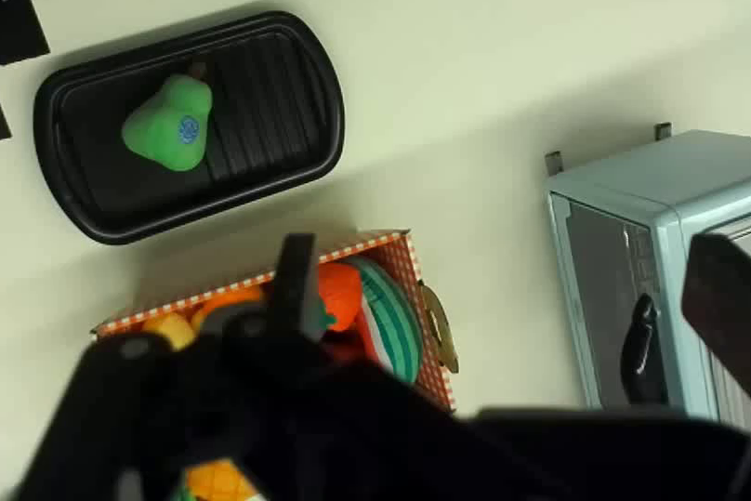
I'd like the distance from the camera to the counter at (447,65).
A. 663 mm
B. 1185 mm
A
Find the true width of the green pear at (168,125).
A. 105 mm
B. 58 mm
B
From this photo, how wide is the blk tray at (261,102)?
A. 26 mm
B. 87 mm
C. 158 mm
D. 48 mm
C
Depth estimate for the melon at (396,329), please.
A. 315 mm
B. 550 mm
B
